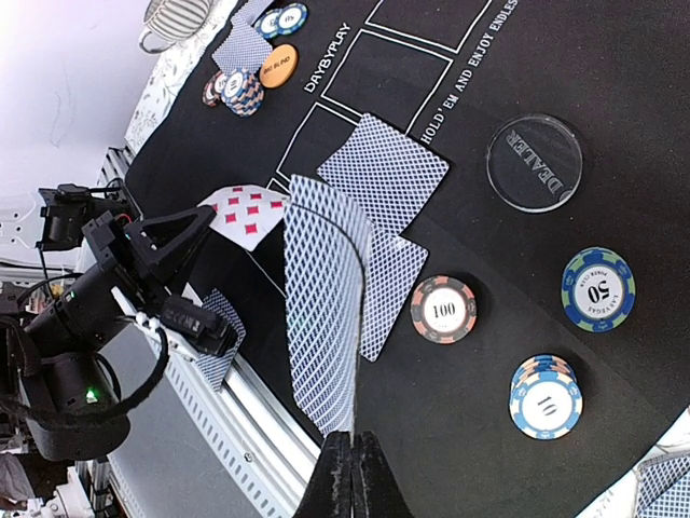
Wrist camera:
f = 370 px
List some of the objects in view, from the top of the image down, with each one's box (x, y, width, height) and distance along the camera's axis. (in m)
1. black poker mat: [127, 0, 563, 518], 0.231 m
2. green blue poker chip: [277, 3, 31, 33], 0.320 m
3. green blue poker chip: [253, 9, 31, 31], 0.338 m
4. orange big blind button: [260, 44, 38, 44], 0.324 m
5. green blue poker chip: [561, 247, 75, 85], 0.152 m
6. green blue poker chip: [509, 370, 74, 70], 0.166 m

